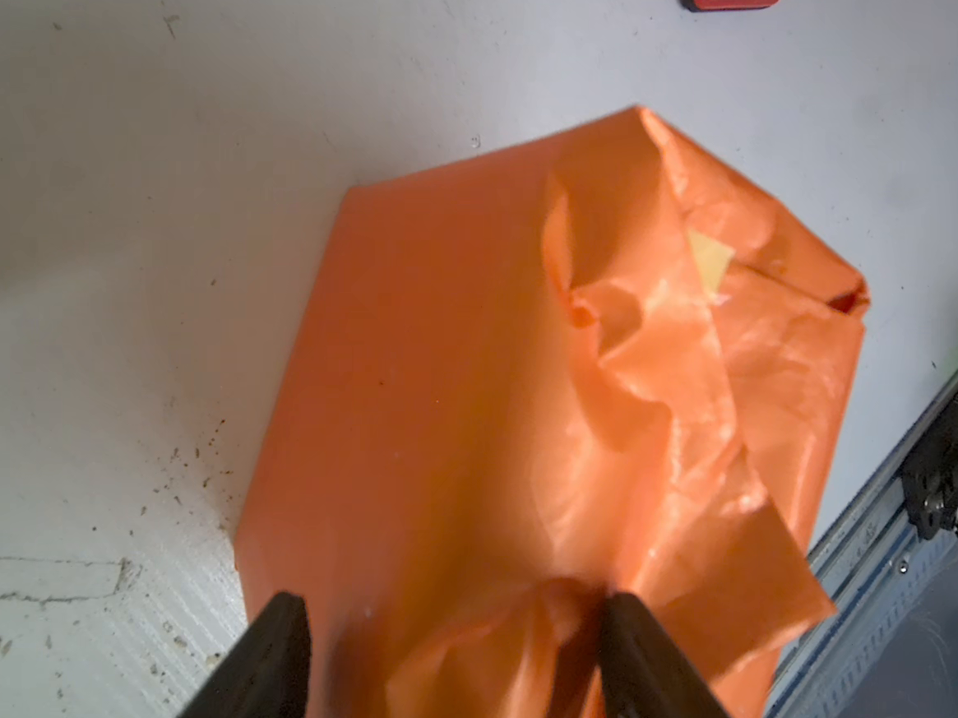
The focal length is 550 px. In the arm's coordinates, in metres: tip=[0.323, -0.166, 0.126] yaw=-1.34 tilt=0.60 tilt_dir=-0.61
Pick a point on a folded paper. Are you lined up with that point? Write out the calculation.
Folded paper: pixel (479, 376)
Going straight down, the gripper lands at: (449, 630)
Offset right in the picture ≈ 0.002 m
Offset up in the picture ≈ 0.042 m
Picture right, in the arm's axes = (cos(yaw), sin(yaw)) = (cos(-1.34), sin(-1.34)) = (0.229, -0.973)
Picture up, in the arm's axes = (-sin(yaw), cos(yaw)) = (0.973, 0.229)
Move = offset right × picture right + offset up × picture up = 0.002 × (0.229, -0.973) + 0.042 × (0.973, 0.229) = (0.041, 0.008) m
Target = tip + move = (0.323, -0.166) + (0.041, 0.008) = (0.364, -0.158) m
Length of the move = √(0.041² + 0.008²) = 0.042 m
Lined up (within 0.02 m)? 0.042 ≥ 0.02, so no
